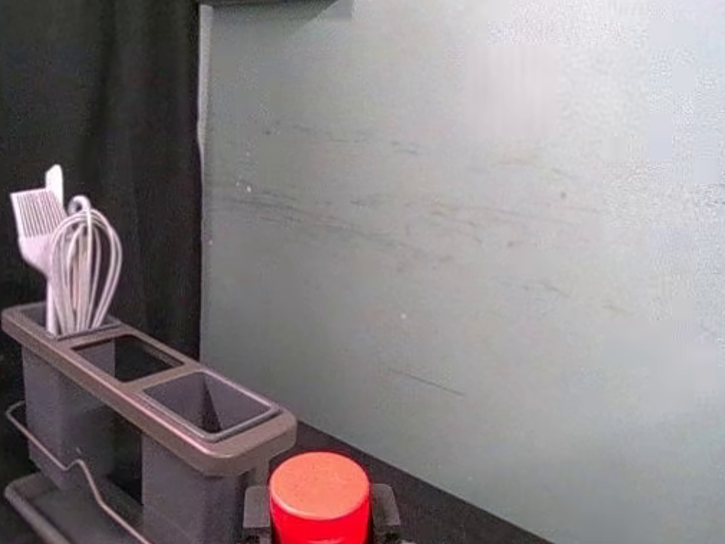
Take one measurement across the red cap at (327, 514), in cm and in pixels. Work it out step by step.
Physical size: about 2.4 cm
Edge pixels: (270, 514), (371, 514)
Size in pixels = 371 - 270 = 101 px
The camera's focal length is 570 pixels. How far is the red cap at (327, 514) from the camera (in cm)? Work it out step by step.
Distance = focal length * physical size / size in pixels = 570 * 2.4 / 101 = 13.5 cm
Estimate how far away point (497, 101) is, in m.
0.695
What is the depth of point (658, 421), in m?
0.654
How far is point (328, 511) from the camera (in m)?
0.127
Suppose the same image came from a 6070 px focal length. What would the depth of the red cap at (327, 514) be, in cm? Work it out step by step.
Distance = focal length * physical size / size in pixels = 6070 * 2.4 / 101 = 144.2 cm
